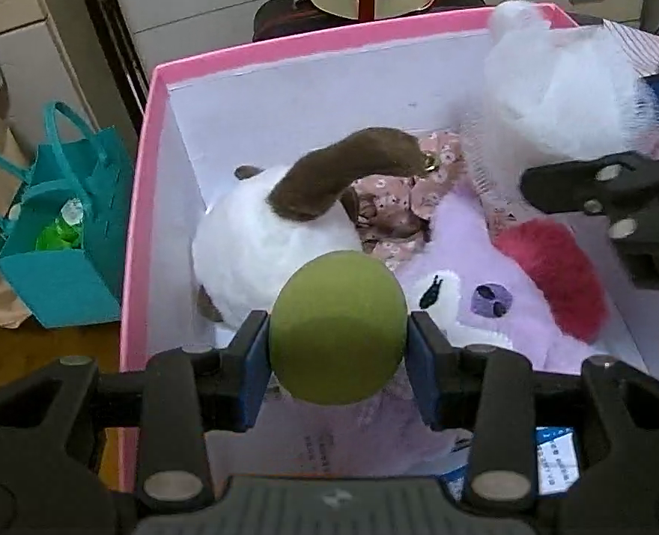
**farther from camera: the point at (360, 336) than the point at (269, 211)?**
No

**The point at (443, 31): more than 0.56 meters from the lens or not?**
No

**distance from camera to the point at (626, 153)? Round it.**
About 0.14 meters

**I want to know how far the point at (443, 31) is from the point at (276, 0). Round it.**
About 0.64 meters

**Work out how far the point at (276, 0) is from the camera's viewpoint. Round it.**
About 0.80 meters

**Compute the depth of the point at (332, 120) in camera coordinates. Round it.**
About 0.28 meters

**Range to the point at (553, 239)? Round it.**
About 0.22 meters

